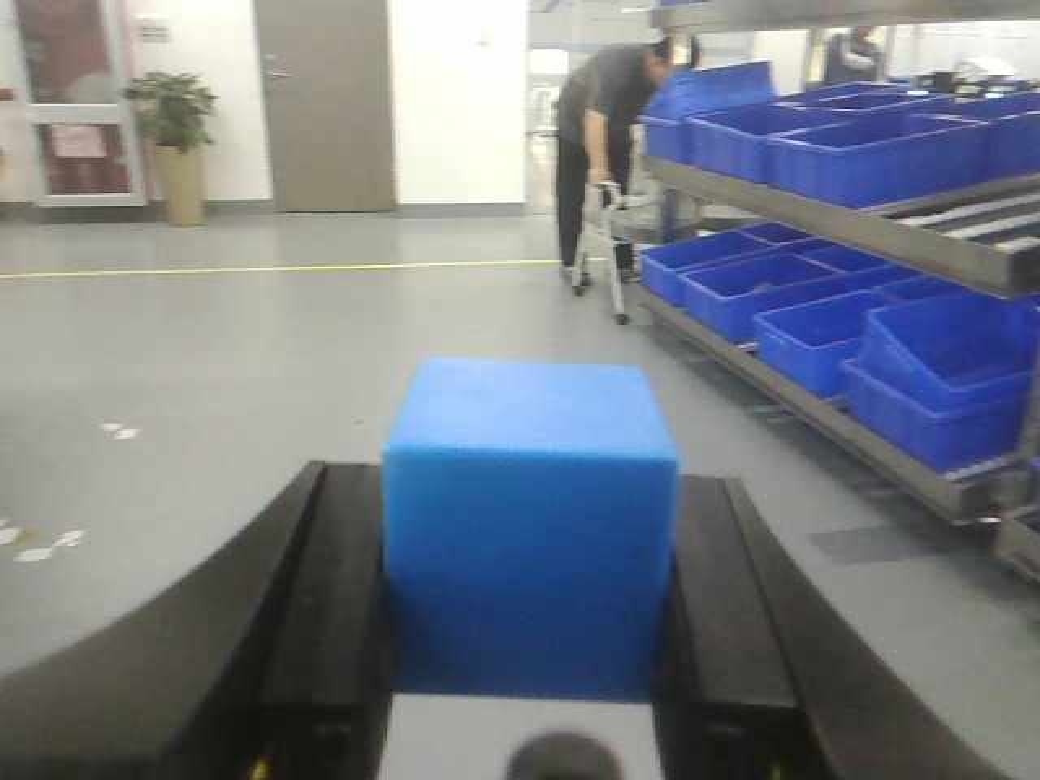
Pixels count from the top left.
The blue block at (532, 472) is approximately 3.3cm in width.
